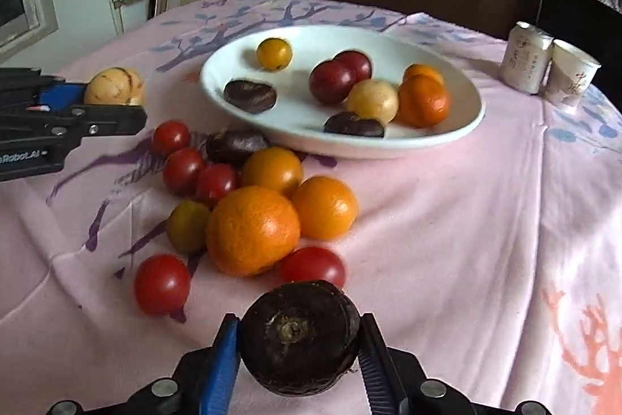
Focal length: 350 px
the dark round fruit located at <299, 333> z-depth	108 mm.
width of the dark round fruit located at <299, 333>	40 mm.
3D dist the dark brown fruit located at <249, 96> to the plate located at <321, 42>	177 mm.
